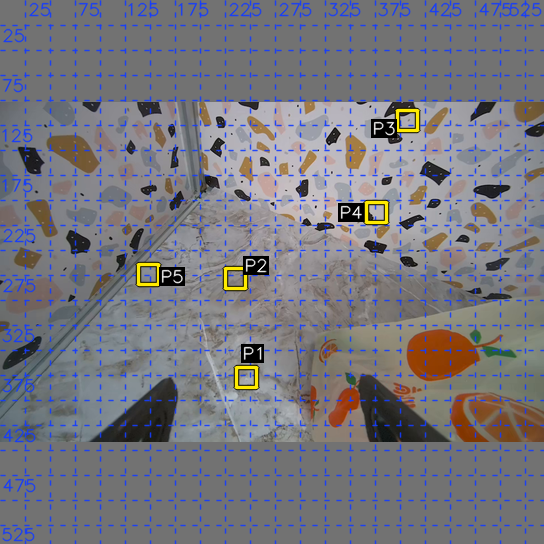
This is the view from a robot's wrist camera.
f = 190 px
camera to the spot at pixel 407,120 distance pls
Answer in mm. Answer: 336 millimeters
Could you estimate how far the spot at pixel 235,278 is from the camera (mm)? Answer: 397 millimeters
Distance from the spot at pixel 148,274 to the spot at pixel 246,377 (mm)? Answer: 257 millimeters
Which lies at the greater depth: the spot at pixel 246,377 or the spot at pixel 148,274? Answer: the spot at pixel 148,274
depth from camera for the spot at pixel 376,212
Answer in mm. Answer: 467 millimeters
